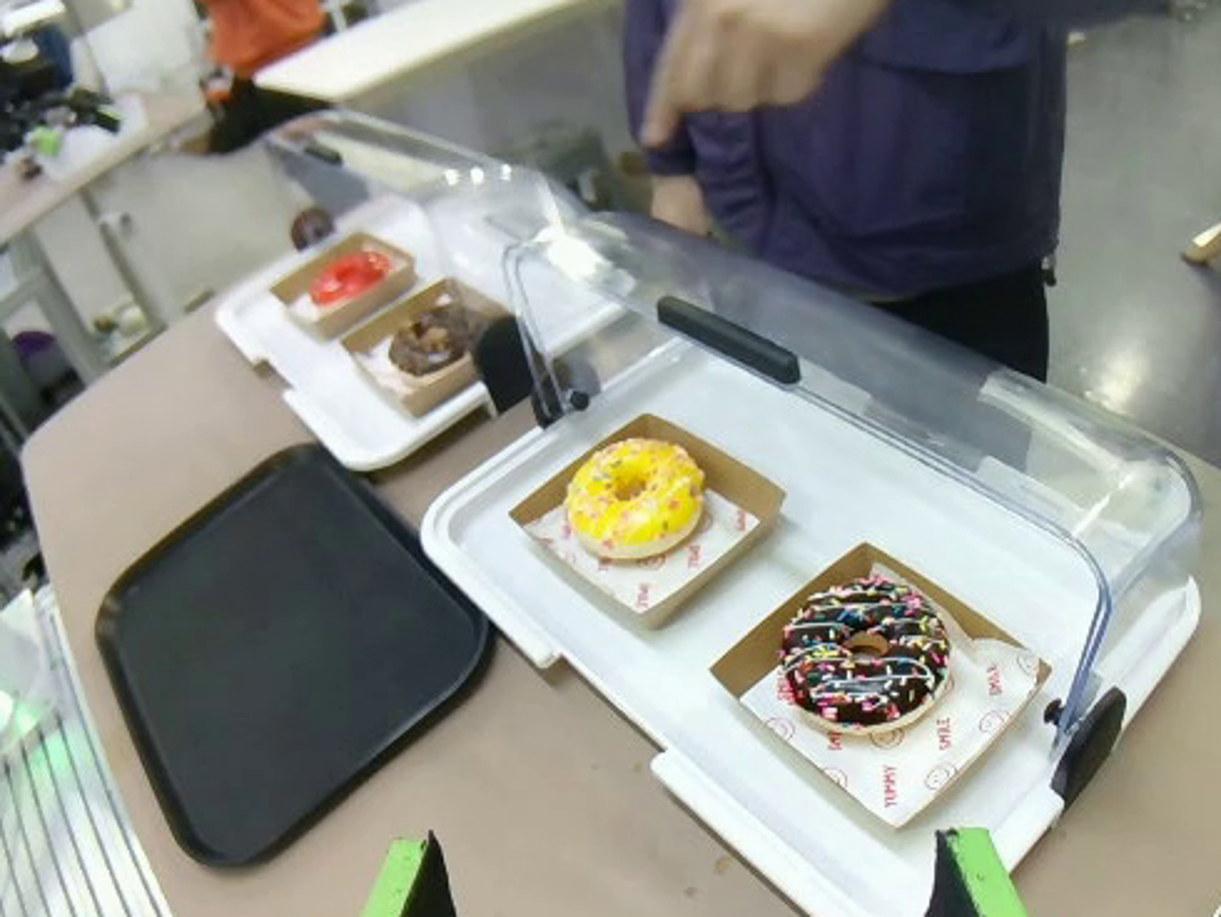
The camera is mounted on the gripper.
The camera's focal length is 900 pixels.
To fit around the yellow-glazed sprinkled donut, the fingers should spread 9.2 centimetres.
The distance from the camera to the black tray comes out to 59.1 centimetres.
